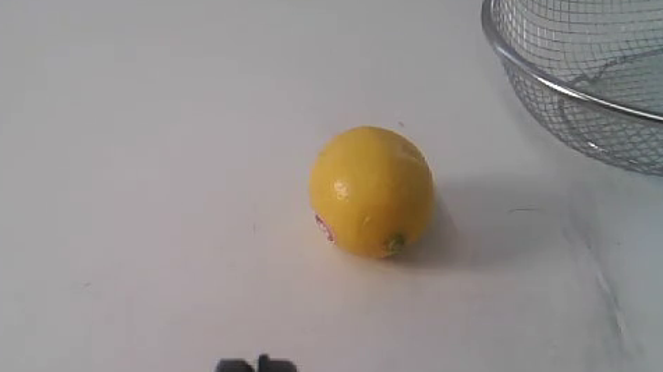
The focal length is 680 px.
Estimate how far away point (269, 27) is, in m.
0.517
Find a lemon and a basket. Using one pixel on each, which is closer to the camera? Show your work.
Lemon: at (369, 177), depth: about 29.1 cm
Basket: at (589, 21), depth: about 44.0 cm
Comparison: 29.1 < 44.0
Answer: lemon
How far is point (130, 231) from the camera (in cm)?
35.0
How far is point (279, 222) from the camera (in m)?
0.346
